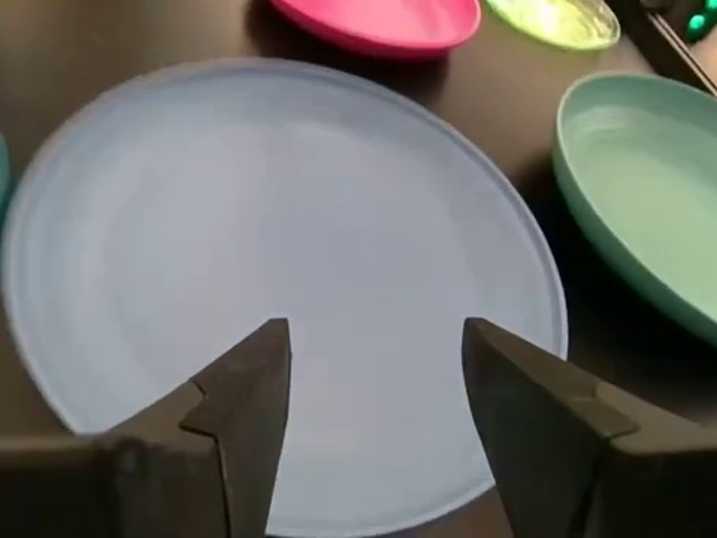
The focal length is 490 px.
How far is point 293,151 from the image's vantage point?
288mm

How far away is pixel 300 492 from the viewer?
184 millimetres

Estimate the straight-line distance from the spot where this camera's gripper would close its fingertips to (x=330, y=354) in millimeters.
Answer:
116

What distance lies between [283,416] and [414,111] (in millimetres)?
276

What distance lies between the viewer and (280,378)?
3.51 inches

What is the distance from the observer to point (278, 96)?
306mm

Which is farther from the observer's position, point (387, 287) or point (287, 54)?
point (287, 54)

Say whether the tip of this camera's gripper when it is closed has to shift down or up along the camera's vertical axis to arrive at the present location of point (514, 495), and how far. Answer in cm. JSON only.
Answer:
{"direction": "down", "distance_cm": 2.0}

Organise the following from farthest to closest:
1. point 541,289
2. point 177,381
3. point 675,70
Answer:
point 675,70 → point 541,289 → point 177,381

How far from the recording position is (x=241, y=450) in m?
0.066

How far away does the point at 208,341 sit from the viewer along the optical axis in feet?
0.683

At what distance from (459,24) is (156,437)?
432mm

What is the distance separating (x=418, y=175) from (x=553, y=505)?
25.0cm

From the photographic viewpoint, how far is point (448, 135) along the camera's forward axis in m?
0.326

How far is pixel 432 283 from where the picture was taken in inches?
10.37

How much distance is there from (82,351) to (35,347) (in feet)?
0.060

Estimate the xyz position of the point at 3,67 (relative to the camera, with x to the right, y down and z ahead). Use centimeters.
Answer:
(-20.3, -11.5, 26.3)

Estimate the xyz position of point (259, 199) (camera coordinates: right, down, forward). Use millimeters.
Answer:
(-54, -38, 261)

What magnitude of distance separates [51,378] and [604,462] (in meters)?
0.195

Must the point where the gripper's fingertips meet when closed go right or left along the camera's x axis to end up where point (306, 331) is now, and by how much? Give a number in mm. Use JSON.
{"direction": "left", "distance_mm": 28}

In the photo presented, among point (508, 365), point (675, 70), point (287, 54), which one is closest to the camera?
point (508, 365)

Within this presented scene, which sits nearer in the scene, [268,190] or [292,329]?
[292,329]

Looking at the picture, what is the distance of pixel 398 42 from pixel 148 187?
210 mm

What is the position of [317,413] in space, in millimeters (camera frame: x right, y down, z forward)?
(-18, 61, 204)

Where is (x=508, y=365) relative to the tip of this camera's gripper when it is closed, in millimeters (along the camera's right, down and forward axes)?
(22, -2, -25)

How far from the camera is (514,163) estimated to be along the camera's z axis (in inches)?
13.87

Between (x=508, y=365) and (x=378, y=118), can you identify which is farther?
(x=378, y=118)
